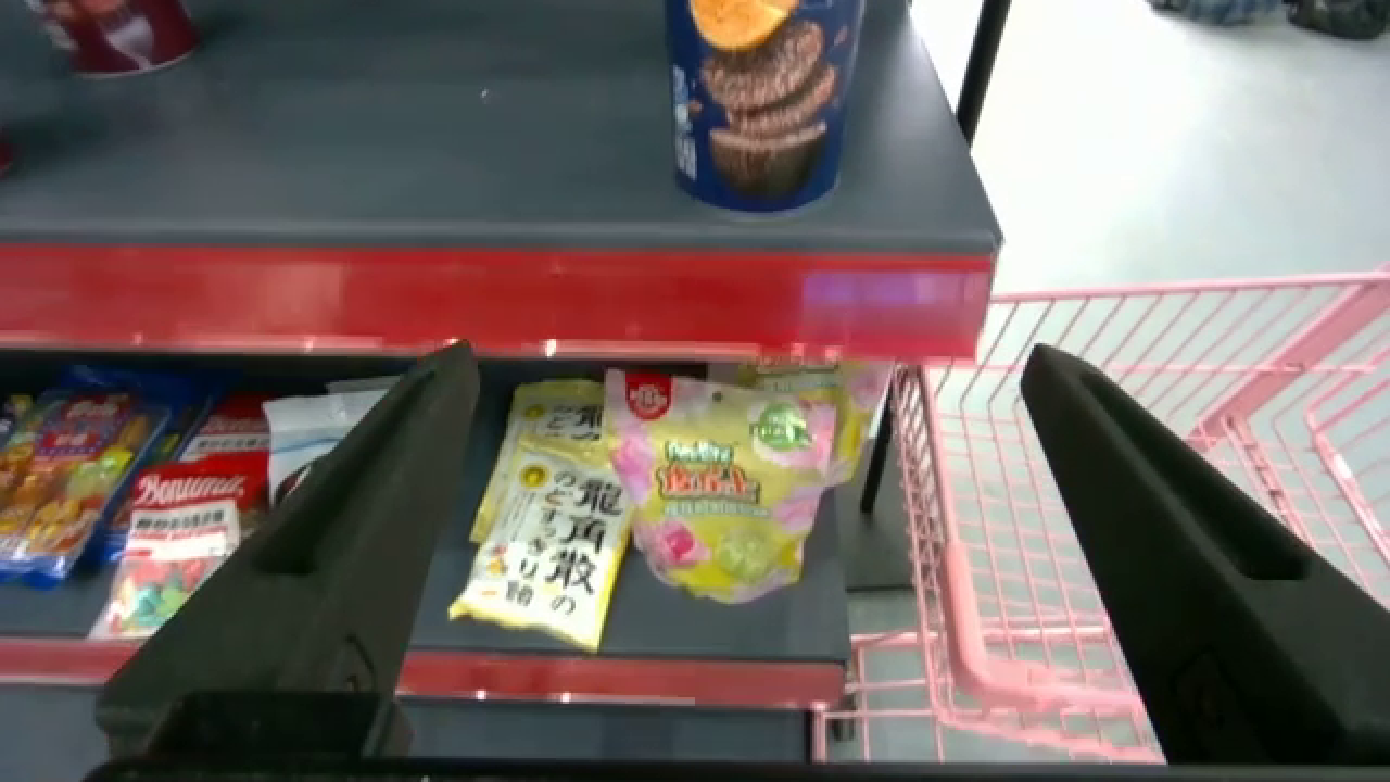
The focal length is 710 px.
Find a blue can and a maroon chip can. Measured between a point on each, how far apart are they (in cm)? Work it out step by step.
Blue can: pixel (761, 51), depth ≈ 22.1 cm
Maroon chip can: pixel (122, 35), depth ≈ 36.2 cm
Offset across the image ≈ 31.9 cm
Depth offset = 36.2 − 22.1 = 14.1 cm
Straight-line distance = √(offset across the image² + depth offset²) = √(31.9² + 14.1²) = 34.9 cm
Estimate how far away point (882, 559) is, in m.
1.122
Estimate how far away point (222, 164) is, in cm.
30.6
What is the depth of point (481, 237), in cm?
26.4
